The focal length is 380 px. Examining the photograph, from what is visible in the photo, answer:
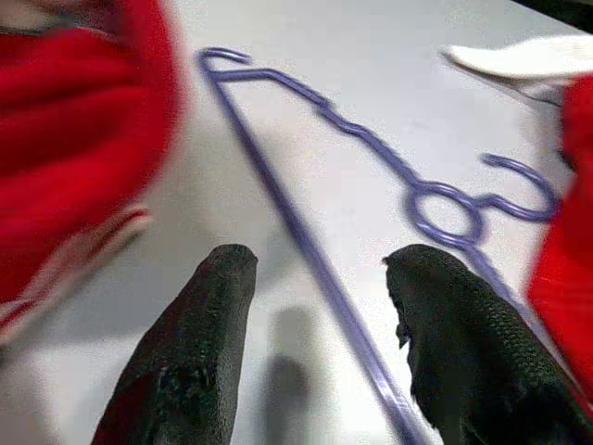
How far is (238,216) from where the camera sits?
0.172m

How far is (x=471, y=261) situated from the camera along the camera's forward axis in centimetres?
17.9

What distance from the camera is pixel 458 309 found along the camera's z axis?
0.070m

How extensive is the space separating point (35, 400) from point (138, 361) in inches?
3.14

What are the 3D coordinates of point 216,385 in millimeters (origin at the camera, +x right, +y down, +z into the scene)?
(-14, 28, 63)

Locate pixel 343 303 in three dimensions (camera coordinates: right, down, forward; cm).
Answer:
(1.9, 3.4, 15.2)

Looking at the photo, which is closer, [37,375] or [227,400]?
[227,400]

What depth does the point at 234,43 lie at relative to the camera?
28.1 cm

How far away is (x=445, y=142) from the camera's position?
247 millimetres

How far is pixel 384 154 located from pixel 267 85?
0.093 m

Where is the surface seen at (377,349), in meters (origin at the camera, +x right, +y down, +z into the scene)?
(0.031, 0.050, 0.142)

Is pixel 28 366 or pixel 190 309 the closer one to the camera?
pixel 190 309

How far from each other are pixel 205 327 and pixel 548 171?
0.857ft

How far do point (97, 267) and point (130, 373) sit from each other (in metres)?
0.096

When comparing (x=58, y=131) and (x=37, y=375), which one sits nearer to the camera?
(x=58, y=131)

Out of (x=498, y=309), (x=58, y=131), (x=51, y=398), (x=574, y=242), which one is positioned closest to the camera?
(x=498, y=309)

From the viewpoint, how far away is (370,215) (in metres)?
0.188

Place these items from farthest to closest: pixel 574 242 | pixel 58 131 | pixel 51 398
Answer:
pixel 574 242, pixel 51 398, pixel 58 131

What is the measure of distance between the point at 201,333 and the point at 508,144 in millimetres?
267

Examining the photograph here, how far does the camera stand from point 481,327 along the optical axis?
0.065m

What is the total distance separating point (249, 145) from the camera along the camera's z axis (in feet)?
0.680

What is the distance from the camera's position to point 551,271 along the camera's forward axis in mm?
175

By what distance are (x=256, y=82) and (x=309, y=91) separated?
0.118 ft
